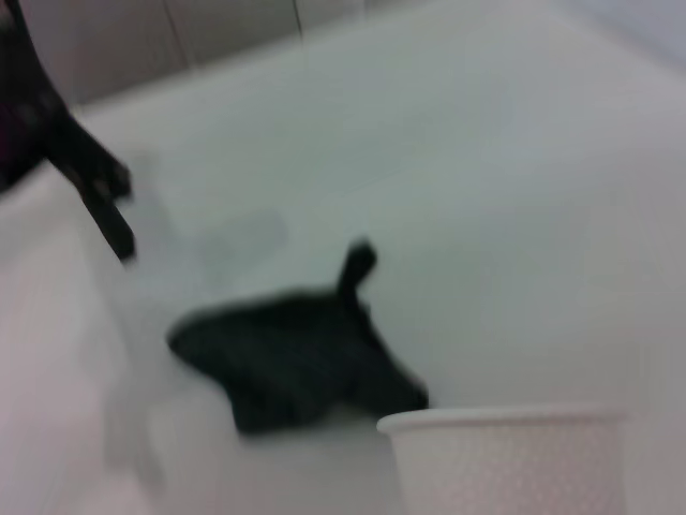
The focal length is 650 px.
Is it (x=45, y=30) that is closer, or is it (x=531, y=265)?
(x=531, y=265)

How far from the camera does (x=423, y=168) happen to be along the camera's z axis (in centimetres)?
49.8

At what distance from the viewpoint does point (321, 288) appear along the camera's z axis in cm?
42.5

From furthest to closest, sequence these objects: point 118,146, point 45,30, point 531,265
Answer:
1. point 45,30
2. point 118,146
3. point 531,265

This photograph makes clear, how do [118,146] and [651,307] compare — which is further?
[118,146]

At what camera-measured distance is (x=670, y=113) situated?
0.496m

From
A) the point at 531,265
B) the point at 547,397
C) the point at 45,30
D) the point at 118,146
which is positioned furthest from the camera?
the point at 45,30

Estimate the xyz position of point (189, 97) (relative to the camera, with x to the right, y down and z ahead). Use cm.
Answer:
(-16.0, -16.2, 65.0)

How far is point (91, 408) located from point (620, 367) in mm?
299

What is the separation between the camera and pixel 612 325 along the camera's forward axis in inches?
14.35

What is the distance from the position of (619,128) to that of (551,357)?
226mm

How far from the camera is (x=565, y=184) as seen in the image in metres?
0.458

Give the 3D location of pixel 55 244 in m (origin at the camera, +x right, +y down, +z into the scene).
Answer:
(-0.231, -0.012, 0.514)

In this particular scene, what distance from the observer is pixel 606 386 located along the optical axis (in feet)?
1.103

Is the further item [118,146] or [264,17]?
[264,17]

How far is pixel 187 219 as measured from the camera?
1.668 ft

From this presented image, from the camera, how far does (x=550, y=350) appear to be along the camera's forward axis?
14.12 inches

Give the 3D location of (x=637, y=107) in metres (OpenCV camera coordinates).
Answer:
(0.222, -0.117, 0.508)

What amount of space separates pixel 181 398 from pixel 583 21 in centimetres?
47.1

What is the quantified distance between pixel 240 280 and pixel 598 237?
0.237 m

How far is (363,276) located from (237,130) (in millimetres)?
235

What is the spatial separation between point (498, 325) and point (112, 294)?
267mm

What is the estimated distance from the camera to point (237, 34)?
1791 mm
